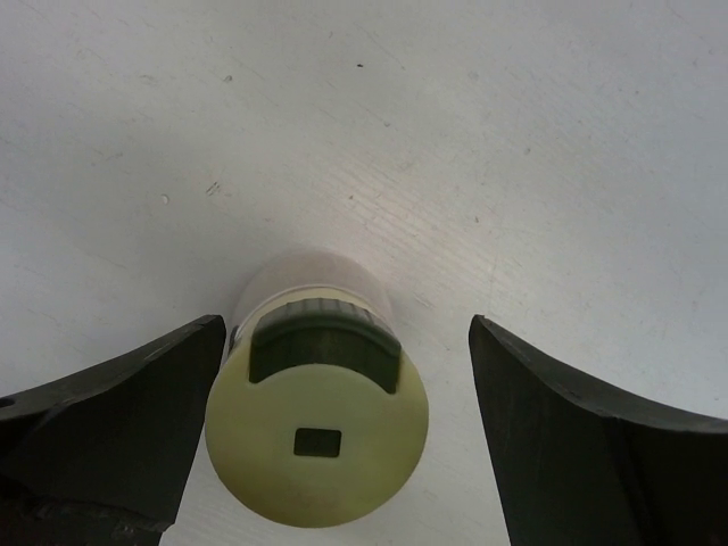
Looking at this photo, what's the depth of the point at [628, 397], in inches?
The point at [628, 397] sits about 3.3 in away.
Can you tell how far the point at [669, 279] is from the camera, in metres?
The camera is 0.215 m from the point at [669, 279].
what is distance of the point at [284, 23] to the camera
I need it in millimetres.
Roughly 181 mm.
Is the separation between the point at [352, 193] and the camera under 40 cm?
Yes.
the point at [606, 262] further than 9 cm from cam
Yes.
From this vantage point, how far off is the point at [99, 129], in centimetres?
Close to 17.7 cm.
